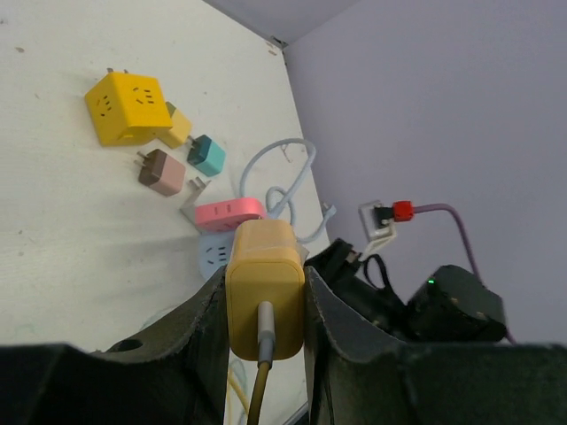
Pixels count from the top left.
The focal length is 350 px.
**Question:** Considering true physical size, which is larger: the teal charger or the yellow cube socket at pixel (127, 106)?
**Answer:** The yellow cube socket

**Question:** Pretend the robot grabs the yellow plug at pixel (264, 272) and brings it to the yellow cube socket. Does the gripper carry it left or right in the frame?
**Answer:** Left

**Question:** The teal charger stays put; to reach it, must the yellow plug move farther from the camera or closer to it?
**Answer:** Farther

